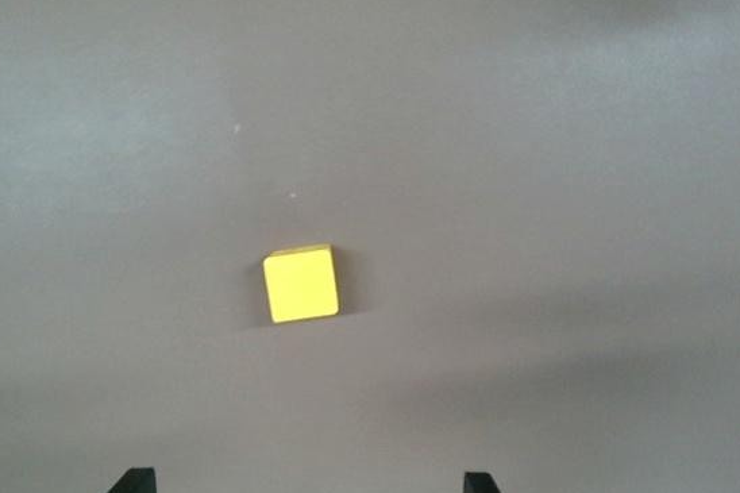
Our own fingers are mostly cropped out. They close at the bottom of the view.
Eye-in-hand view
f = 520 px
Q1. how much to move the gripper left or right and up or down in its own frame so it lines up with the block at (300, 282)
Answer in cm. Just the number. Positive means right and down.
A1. (-2.3, -4.3)

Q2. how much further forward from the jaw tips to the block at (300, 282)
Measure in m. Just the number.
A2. 0.230

